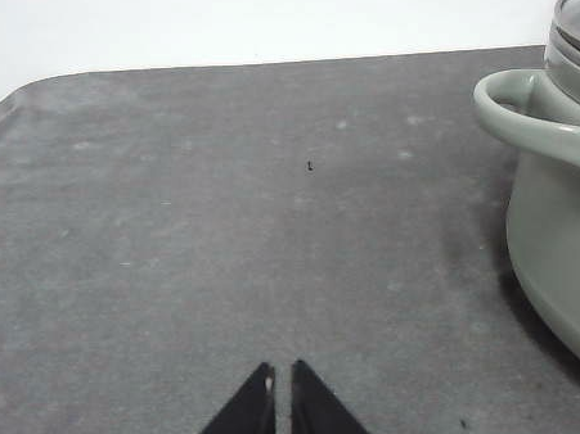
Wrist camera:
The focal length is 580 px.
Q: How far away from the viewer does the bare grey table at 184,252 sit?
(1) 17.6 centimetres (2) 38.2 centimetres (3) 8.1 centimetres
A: (2) 38.2 centimetres
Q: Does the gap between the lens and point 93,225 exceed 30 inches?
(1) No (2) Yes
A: (1) No
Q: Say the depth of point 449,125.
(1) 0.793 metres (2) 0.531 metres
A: (2) 0.531 metres
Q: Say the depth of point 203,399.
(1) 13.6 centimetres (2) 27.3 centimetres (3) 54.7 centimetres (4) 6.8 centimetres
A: (2) 27.3 centimetres
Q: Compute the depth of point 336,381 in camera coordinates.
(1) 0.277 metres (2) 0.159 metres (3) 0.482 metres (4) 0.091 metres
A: (1) 0.277 metres
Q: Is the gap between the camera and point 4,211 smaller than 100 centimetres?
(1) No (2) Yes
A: (2) Yes
